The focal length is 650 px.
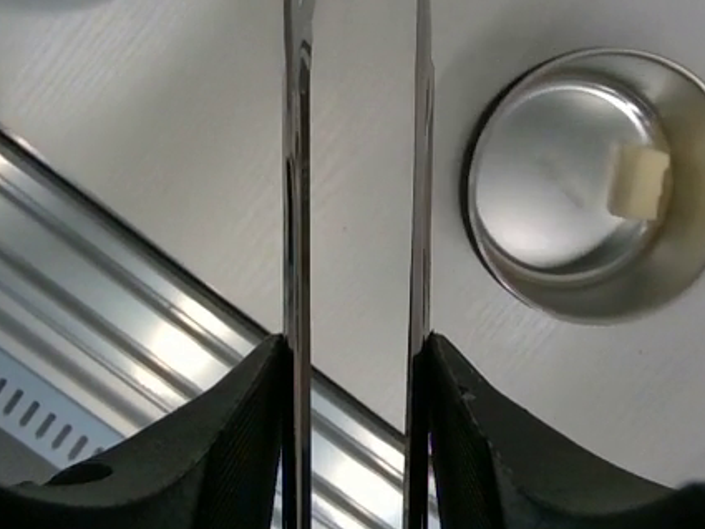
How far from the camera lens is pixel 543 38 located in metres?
0.32

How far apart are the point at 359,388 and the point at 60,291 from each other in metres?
0.17

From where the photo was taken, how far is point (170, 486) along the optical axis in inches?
2.64

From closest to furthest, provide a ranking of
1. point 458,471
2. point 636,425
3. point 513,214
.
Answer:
point 458,471 < point 513,214 < point 636,425

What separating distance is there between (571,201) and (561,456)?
0.27m

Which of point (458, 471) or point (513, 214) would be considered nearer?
point (458, 471)

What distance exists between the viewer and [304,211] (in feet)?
1.12

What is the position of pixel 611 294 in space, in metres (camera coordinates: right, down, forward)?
(0.126, 0.015, 0.314)

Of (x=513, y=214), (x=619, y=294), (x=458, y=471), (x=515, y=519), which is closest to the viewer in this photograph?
(x=515, y=519)

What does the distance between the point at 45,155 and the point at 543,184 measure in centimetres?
25.9

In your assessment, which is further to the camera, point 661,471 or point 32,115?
point 661,471

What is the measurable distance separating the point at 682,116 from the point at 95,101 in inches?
11.31

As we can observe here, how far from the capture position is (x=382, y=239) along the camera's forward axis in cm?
34.2

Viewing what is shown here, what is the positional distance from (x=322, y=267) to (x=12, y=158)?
0.567 feet

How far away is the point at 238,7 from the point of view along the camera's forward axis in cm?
32.3

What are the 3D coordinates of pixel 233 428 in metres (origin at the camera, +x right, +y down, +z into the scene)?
(-0.017, 0.023, 0.091)

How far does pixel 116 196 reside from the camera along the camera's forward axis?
344 millimetres

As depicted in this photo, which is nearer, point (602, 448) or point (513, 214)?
point (513, 214)

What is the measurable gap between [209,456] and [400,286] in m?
0.27

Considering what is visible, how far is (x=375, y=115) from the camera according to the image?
33.0 cm

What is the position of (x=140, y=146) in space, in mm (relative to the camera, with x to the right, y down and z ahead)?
(-110, -61, 339)

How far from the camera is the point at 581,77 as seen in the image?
1.025ft

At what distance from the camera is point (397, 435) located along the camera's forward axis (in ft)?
1.20
